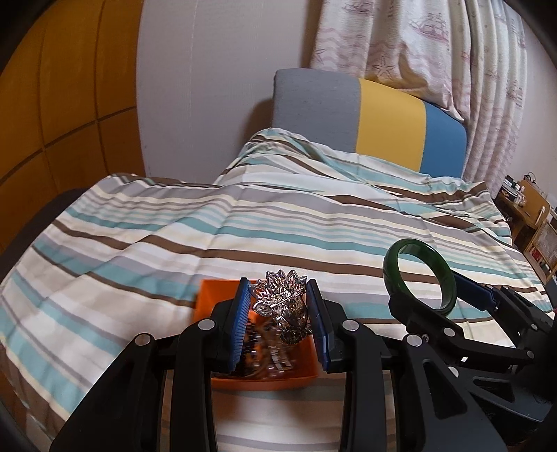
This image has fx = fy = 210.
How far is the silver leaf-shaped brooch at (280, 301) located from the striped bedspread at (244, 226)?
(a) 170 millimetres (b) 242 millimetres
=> (b) 242 millimetres
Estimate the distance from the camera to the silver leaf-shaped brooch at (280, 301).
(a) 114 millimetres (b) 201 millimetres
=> (a) 114 millimetres
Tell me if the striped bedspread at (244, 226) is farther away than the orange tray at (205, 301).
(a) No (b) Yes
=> (b) Yes
